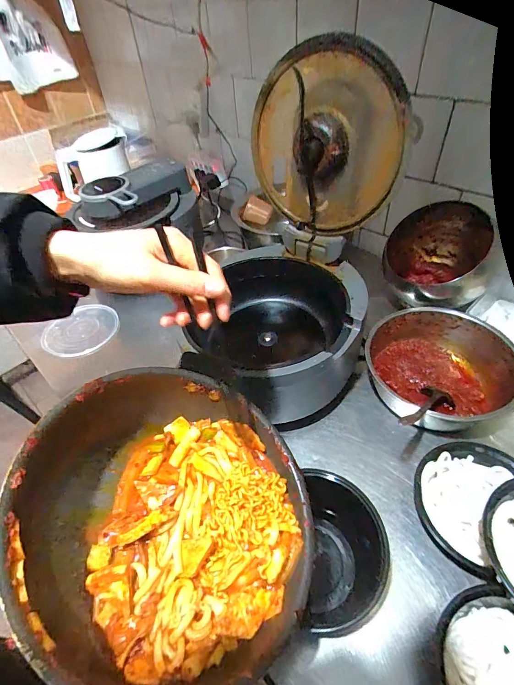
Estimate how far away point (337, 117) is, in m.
0.524
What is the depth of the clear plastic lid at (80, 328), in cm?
86.1
